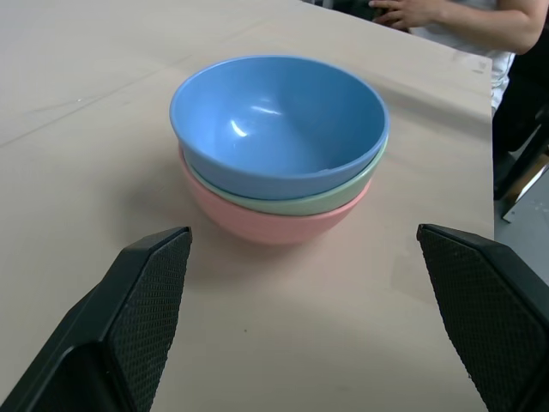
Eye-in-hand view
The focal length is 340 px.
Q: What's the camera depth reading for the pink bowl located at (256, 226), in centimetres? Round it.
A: Looks like 19cm.
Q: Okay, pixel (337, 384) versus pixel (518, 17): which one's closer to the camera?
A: Pixel (337, 384) is in front.
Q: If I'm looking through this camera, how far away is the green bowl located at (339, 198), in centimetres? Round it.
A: Looks like 19cm.
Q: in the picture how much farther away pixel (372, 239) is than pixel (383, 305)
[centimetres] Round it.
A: 4cm, approximately.
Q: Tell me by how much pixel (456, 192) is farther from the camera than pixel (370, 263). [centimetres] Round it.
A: It's 8cm deeper.
